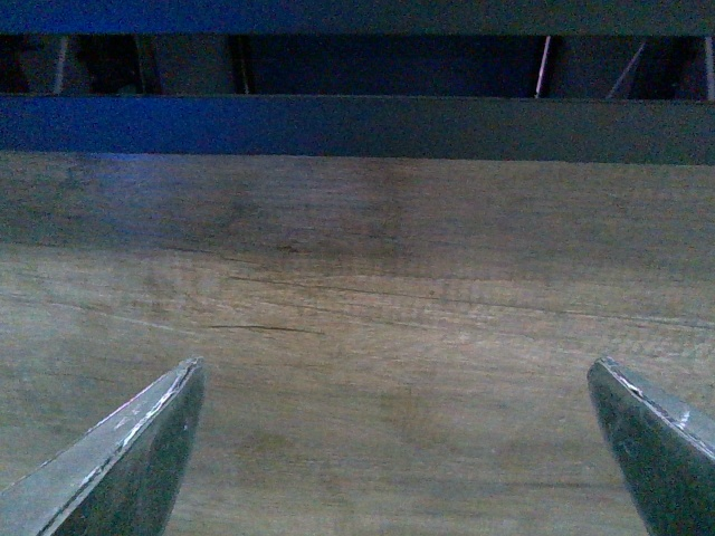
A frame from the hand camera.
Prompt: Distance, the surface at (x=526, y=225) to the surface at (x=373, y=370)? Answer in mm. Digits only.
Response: 126

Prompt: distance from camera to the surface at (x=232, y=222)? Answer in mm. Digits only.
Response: 243

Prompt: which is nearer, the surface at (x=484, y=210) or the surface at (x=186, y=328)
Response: surface at (x=484, y=210)

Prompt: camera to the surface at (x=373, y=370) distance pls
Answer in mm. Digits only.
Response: 279

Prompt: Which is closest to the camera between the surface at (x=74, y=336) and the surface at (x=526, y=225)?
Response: surface at (x=526, y=225)

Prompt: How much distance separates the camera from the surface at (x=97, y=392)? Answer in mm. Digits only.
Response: 307

